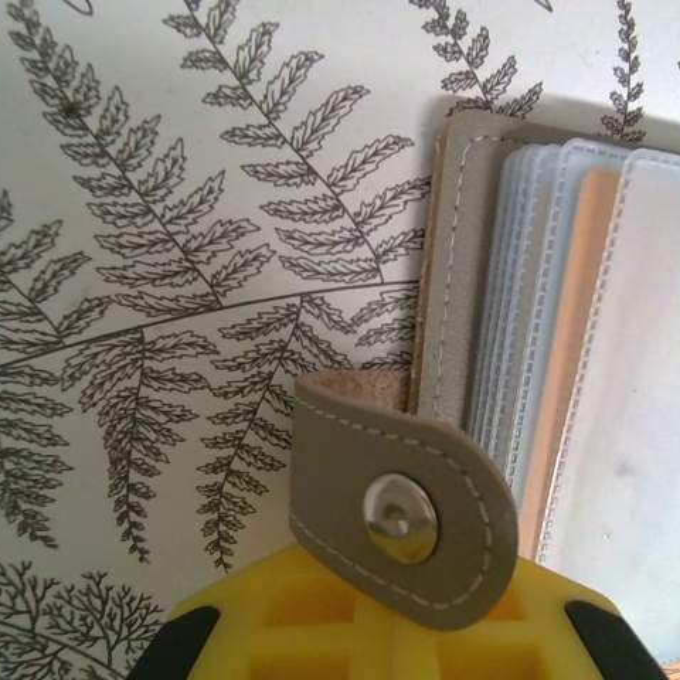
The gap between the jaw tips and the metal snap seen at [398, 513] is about 3.9 cm.
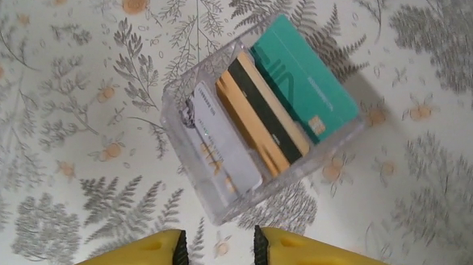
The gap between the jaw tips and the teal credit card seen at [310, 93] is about 14.3 cm.
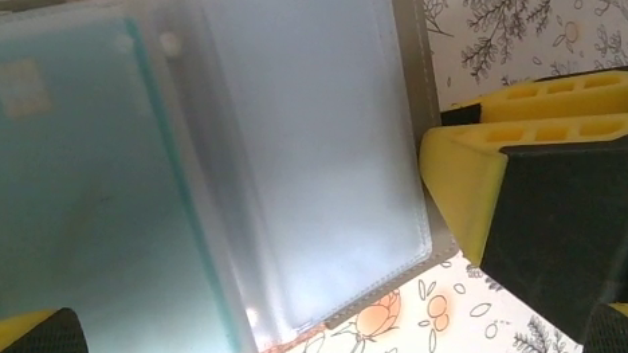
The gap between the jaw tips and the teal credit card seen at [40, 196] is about 6.5 cm.
